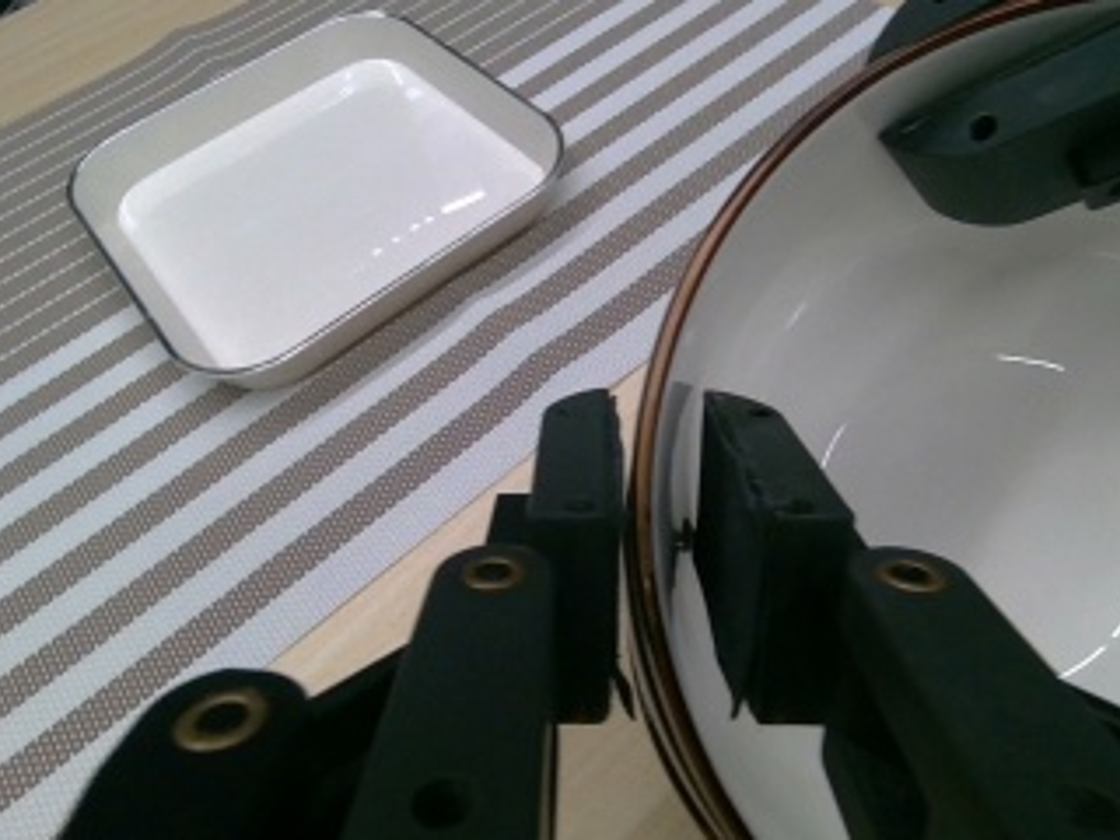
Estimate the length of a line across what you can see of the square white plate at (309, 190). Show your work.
True size ≈ 15.3 cm
Edge pixels: (138, 303), (482, 74)
Size in pixels = √((482 − 138)² + (303 − 74)²) = 413 px
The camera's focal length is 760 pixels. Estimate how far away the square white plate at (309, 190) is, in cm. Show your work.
Distance = focal length × true size / size in pixels = 760 × 15.3 / 413 = 28.2 cm
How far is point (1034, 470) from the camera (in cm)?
12.6
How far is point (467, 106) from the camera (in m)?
0.31
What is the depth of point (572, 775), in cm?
17.8
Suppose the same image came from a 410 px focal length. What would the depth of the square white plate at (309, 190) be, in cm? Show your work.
Distance = focal length × true size / size in pixels = 410 × 15.3 / 413 = 15.2 cm
